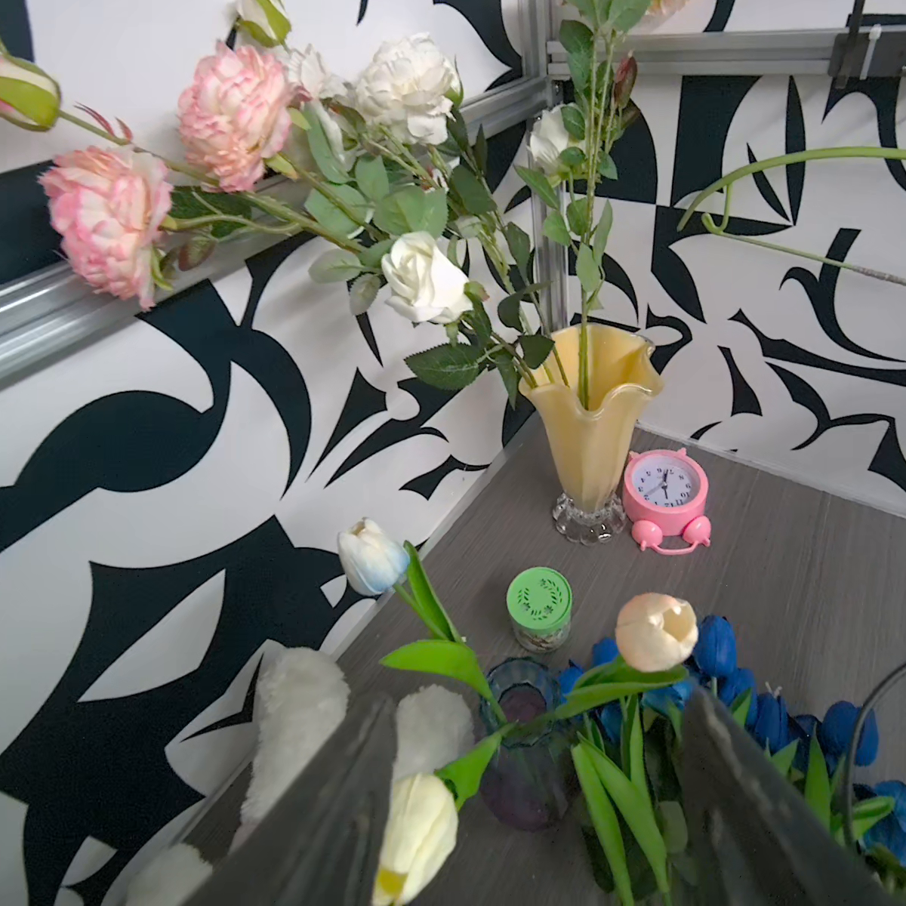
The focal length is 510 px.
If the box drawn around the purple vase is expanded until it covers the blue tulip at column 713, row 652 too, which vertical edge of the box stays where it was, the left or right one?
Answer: left
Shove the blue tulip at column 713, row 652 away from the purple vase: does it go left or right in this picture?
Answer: right
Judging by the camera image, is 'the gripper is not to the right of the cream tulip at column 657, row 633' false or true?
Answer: true
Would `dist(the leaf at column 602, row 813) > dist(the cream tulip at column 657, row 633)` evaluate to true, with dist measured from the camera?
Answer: yes
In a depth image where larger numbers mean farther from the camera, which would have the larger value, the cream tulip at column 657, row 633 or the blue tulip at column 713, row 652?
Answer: the blue tulip
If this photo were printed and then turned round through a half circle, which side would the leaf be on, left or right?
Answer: left
